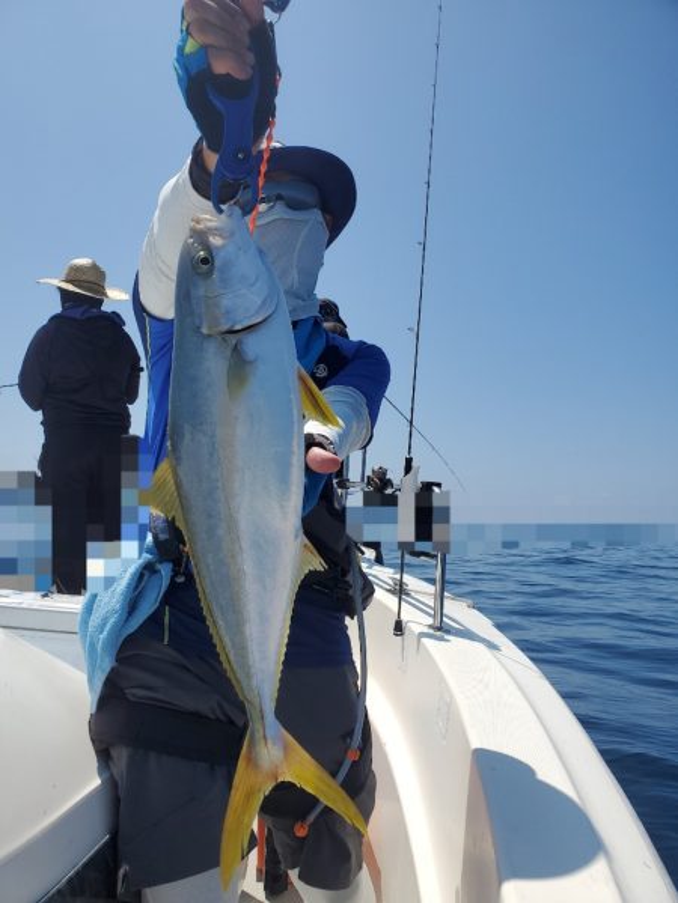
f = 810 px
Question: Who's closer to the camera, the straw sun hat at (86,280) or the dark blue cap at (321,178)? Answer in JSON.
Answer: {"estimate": "dark blue cap"}

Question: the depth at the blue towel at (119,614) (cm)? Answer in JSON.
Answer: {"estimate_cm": 145.8}

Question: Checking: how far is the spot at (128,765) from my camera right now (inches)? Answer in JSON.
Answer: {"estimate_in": 55.7}

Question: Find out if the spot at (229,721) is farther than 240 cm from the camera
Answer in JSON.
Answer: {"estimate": false}

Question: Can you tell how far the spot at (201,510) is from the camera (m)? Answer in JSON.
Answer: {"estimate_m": 1.205}

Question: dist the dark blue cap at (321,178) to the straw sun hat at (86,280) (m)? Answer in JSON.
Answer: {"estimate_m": 1.954}

